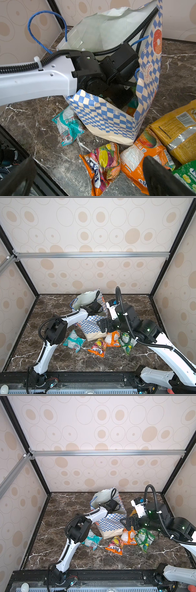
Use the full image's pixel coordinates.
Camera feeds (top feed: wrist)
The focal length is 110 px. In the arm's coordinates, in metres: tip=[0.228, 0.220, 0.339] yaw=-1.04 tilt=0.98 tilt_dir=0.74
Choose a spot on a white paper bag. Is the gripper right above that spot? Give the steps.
White paper bag: at (104, 117)
Spot straight below the gripper: (117, 163)
Error right in the image ≈ -0.005 m
Error up in the image ≈ 0.077 m
Image right, in the arm's axes = (cos(yaw), sin(yaw)) = (cos(-1.04), sin(-1.04)) = (0.506, -0.862)
Image up, in the arm's axes = (-sin(yaw), cos(yaw)) = (0.862, 0.506)
Move = error right × image right + error up × image up = -0.005 × (0.506, -0.862) + 0.077 × (0.862, 0.506) = (0.064, 0.043) m
New position = tip + move = (0.228, 0.220) + (0.064, 0.043) = (0.292, 0.263) m
Distance to move = √(0.064² + 0.043²) = 0.077 m
Lined up (within 0.02 m)? 0.077 ≥ 0.02, so no
